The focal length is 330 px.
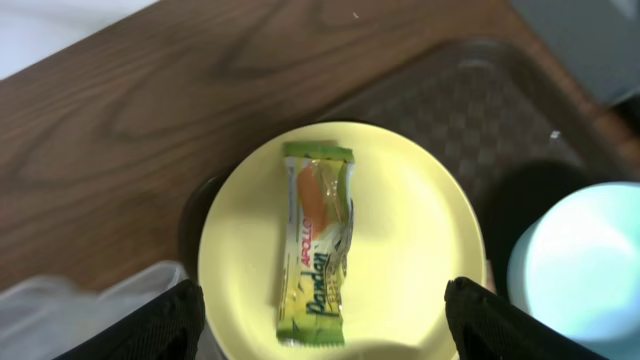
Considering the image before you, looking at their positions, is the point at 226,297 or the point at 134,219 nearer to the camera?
the point at 226,297

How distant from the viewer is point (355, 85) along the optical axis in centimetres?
26.6

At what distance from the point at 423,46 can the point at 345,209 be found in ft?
0.505

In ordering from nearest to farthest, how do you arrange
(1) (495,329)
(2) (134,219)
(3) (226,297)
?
(1) (495,329) → (3) (226,297) → (2) (134,219)

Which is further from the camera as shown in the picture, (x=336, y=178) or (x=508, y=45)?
(x=508, y=45)

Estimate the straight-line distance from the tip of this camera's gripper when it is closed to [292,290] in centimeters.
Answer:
12.7

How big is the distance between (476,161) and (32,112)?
0.373m

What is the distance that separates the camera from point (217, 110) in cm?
26.9

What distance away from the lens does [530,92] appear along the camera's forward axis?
0.830 feet

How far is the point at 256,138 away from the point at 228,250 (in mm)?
90

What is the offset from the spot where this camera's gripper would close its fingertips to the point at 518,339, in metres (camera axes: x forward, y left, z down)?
(-0.035, -0.037, -0.004)

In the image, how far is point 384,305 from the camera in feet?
0.717

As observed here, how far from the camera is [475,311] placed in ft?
0.244

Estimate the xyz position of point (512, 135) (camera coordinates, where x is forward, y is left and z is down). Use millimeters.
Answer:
(246, -145, -35)

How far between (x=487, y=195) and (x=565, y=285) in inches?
2.99

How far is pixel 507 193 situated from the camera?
235mm

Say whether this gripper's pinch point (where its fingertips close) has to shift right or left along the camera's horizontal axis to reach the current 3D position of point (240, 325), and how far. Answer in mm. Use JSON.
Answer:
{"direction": "left", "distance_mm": 53}

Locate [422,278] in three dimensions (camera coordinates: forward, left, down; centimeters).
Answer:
(22.1, -6.8, 6.7)

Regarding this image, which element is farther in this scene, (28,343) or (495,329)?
(28,343)

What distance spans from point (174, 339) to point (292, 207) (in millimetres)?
155

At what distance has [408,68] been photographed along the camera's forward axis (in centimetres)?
26.6

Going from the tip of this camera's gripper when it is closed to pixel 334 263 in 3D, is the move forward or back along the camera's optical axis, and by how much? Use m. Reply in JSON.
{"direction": "forward", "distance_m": 0.127}

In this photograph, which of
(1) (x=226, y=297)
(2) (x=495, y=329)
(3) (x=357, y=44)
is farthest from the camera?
(3) (x=357, y=44)

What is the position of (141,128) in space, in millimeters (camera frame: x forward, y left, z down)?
(270, 151, -44)

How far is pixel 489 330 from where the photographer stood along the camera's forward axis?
0.222ft

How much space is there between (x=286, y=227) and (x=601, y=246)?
21.5 centimetres

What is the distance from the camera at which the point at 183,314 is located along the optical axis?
8.5 cm
